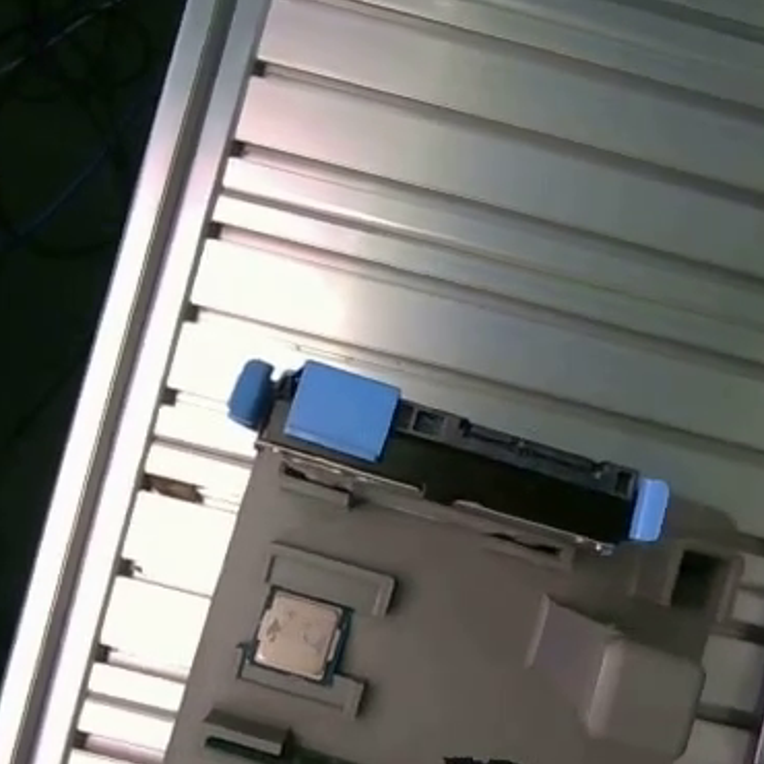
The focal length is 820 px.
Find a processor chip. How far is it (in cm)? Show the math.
Pixel: (296, 628)
Endpoints: (259, 624), (338, 647)
Size in the image = sqrt((338 - 259)^2 + (647 - 624)^2) = 82 px
Real size ≈ 3.6 cm
Distance from the camera = focal length * real size / size in the image = 820 * 3.6 / 82 = 36.0 cm
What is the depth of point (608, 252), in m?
0.38
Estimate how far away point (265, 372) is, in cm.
20.7
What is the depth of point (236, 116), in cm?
37.6
